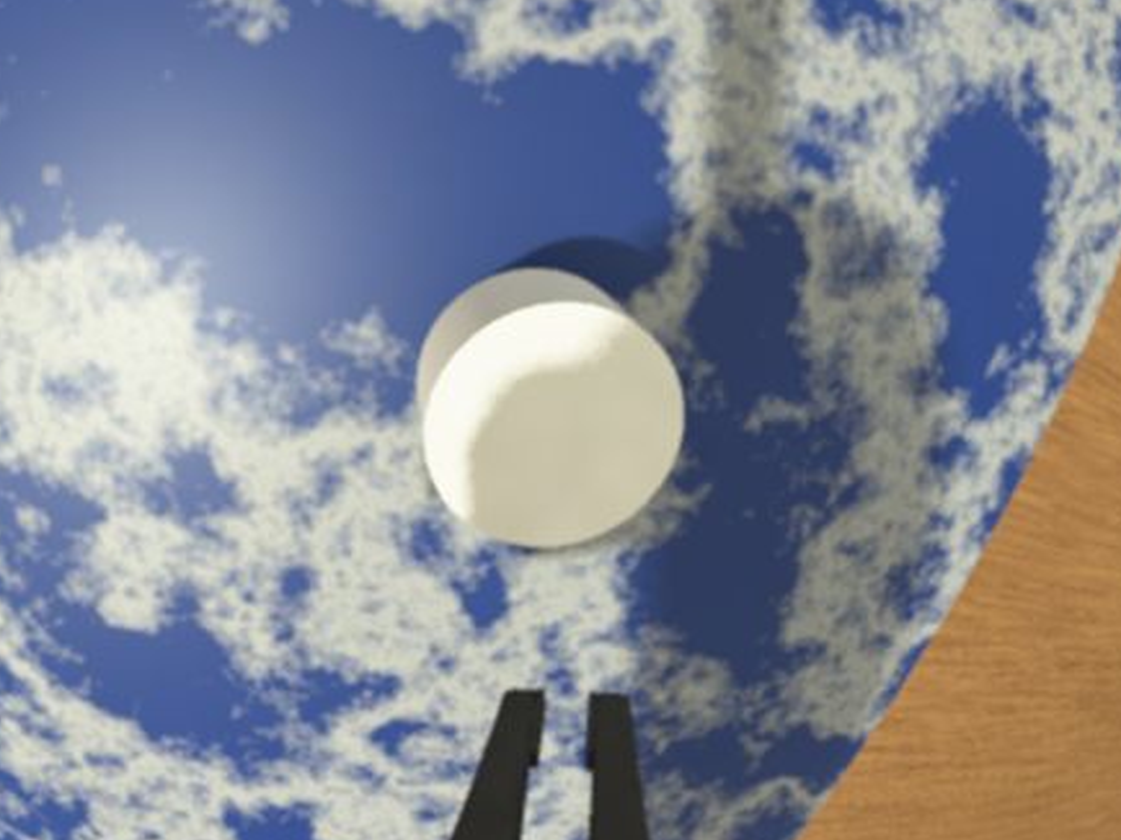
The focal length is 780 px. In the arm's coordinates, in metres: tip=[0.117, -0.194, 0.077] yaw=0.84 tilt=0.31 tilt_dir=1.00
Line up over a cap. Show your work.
Cap: at (546, 409)
Where the gripper would land: (510, 527)
Offset right in the picture ≈ 0.004 m
Offset up in the picture ≈ 0.044 m
Picture right, in the arm's axes = (cos(yaw), sin(yaw)) = (cos(0.84), sin(0.84)) = (0.667, 0.745)
Picture up, in the arm's axes = (-sin(yaw), cos(yaw)) = (-0.745, 0.667)
Move = offset right * picture right + offset up * picture up = 0.004 * (0.667, 0.745) + 0.044 * (-0.745, 0.667) = (-0.030, 0.032) m
Goal = tip + move = (0.117, -0.194) + (-0.030, 0.032) = (0.087, -0.162) m
Length of the move = sqrt((-0.030)^2 + 0.032^2) = 0.044 m
Lined up before moving (within 0.02 m)? 0.044 >= 0.02, so no
